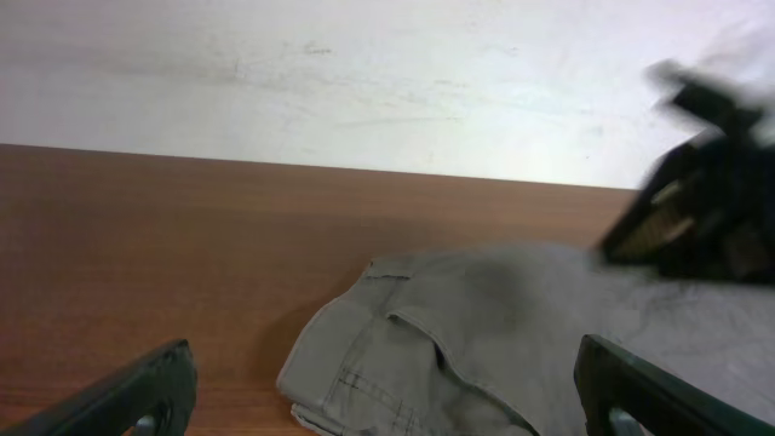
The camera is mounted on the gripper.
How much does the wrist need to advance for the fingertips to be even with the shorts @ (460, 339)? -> 0.184 metres or so.
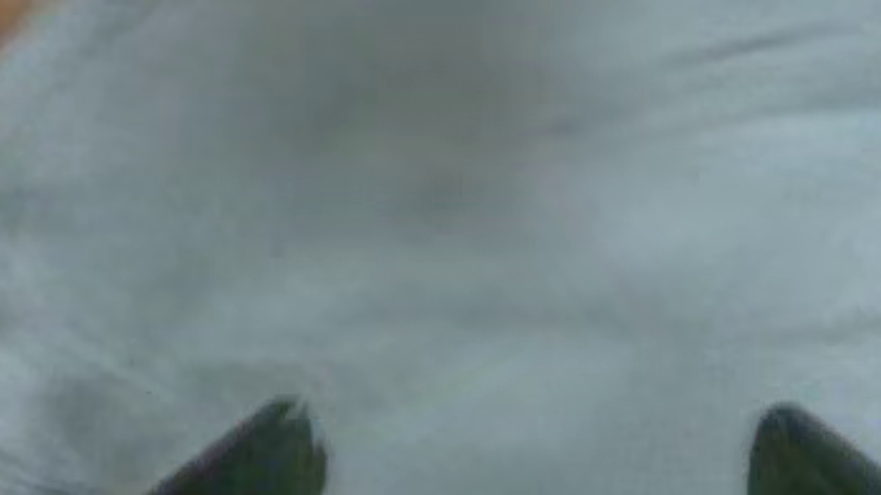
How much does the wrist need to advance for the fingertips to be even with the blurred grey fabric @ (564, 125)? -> 0.128 metres or so.
